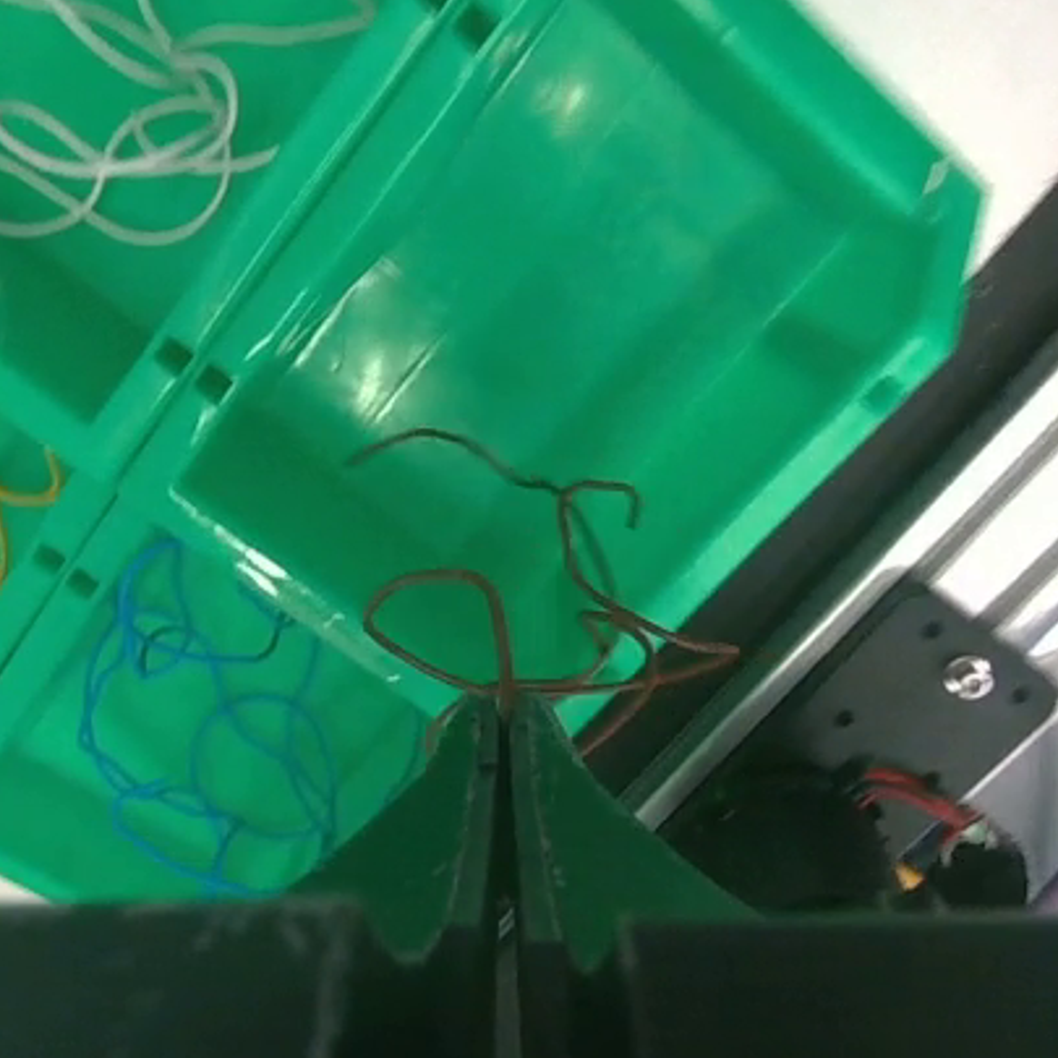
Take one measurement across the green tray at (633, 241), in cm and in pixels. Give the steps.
Real size ≈ 17.4 cm
Edges: (333, 636), (795, 9)
Size in the image = √((795 - 333)² + (636 - 9)²) = 779 px
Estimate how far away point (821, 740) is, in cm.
34.6
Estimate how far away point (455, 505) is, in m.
0.308
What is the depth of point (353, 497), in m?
0.297
